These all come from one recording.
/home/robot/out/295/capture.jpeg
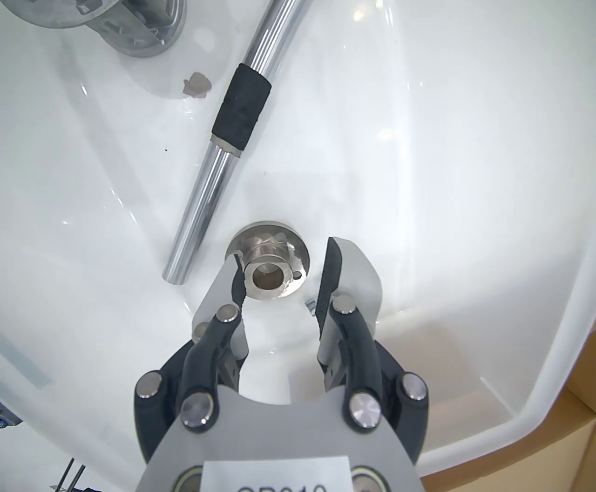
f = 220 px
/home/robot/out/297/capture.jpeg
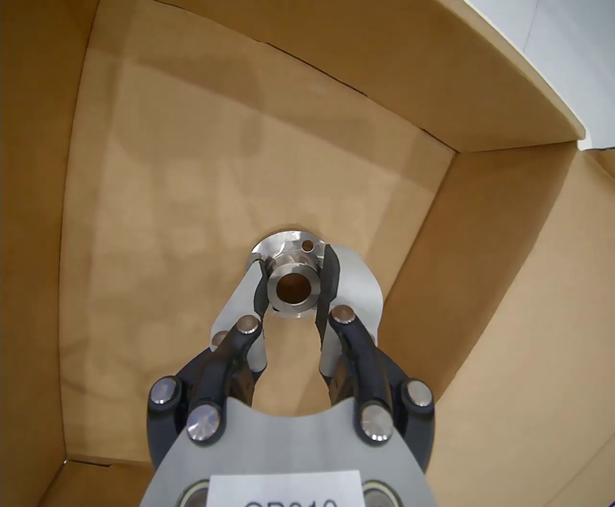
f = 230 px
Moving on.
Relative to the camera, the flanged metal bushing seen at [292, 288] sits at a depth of 134 mm.
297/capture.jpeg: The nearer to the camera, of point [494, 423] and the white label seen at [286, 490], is the white label seen at [286, 490].
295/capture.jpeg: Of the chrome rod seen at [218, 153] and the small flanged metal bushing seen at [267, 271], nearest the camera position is the chrome rod.
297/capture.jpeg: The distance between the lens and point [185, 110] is 104 mm.
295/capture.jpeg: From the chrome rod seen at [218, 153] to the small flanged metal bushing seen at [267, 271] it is 75 mm.
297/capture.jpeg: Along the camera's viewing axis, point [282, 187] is 124 mm out.
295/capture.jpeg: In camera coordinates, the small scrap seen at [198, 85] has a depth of 115 mm.
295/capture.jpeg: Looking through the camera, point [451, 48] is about 117 mm away.
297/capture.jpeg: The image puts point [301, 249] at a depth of 135 mm.
